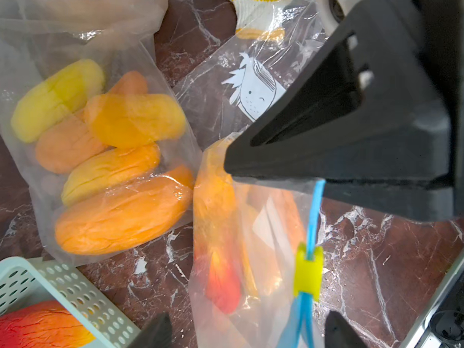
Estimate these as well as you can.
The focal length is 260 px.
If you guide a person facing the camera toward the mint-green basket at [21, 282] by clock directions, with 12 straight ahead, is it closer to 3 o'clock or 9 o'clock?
3 o'clock
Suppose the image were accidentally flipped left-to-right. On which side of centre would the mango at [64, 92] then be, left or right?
Right
